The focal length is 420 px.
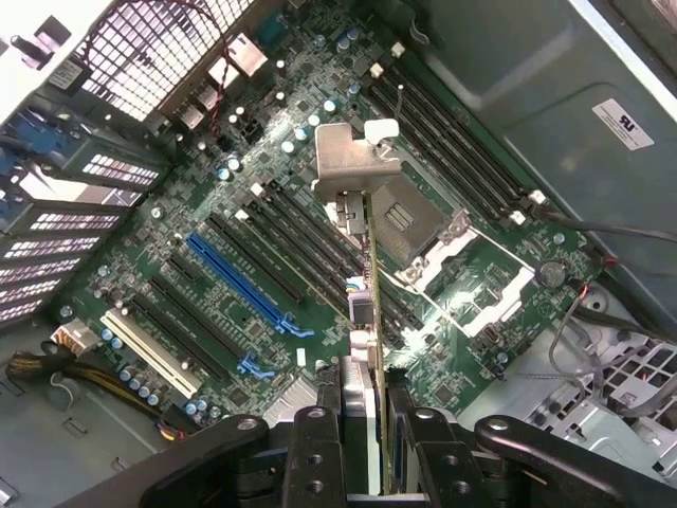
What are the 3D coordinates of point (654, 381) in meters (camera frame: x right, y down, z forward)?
(0.224, 0.086, 0.291)

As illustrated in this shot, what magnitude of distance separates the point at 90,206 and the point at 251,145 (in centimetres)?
11.3

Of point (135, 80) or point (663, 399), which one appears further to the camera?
point (663, 399)

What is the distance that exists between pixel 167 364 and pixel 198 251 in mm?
85

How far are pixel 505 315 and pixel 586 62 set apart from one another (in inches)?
5.77

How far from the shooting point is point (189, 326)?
30.9cm

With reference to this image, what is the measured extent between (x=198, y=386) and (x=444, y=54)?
0.292m

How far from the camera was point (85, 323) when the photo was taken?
1.004ft

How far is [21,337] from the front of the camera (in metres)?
0.277

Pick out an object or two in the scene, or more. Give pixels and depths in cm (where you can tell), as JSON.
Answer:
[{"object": "CPU socket", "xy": [407, 217], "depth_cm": 30.6}, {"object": "gpu", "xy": [370, 308]}]

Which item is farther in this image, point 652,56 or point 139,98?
point 139,98

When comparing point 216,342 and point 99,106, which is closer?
point 99,106

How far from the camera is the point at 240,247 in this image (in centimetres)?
30.0

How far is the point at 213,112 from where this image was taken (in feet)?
0.942

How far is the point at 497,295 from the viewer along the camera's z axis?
12.43 inches

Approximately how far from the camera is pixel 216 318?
1.014 feet

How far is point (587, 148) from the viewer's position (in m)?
0.236

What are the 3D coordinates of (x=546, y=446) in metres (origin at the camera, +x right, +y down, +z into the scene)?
(0.047, 0.042, 0.094)
